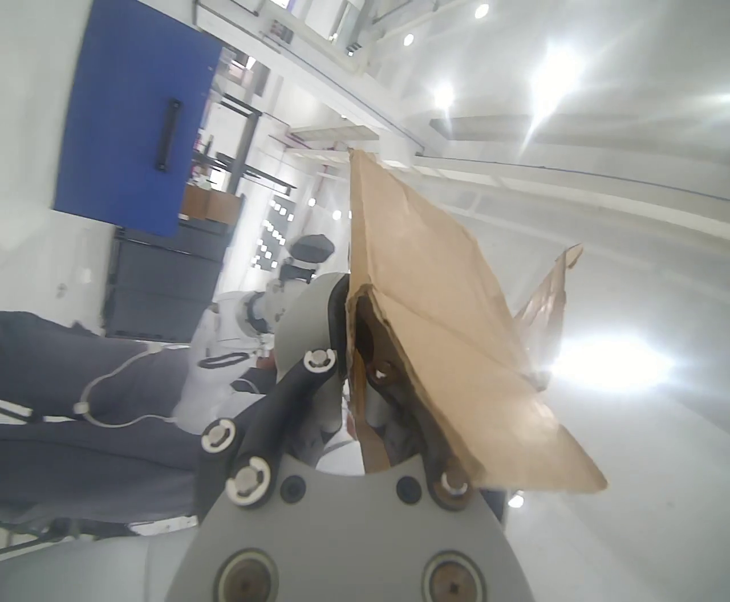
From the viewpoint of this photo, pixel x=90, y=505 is 498 mm away.
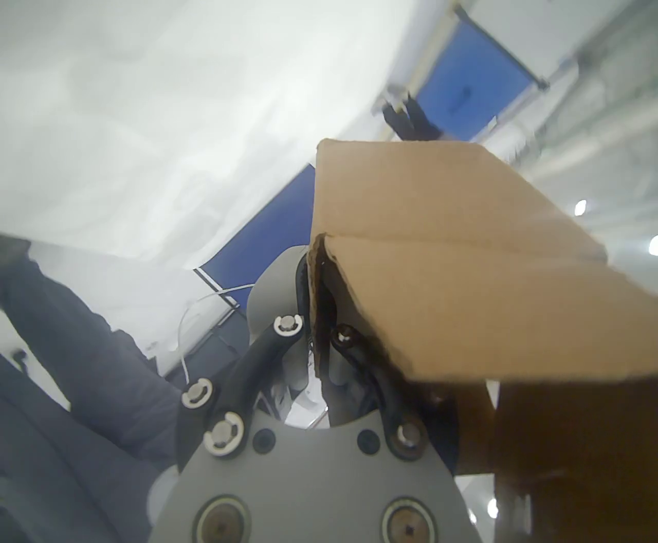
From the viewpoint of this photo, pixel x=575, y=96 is 3869 mm away.
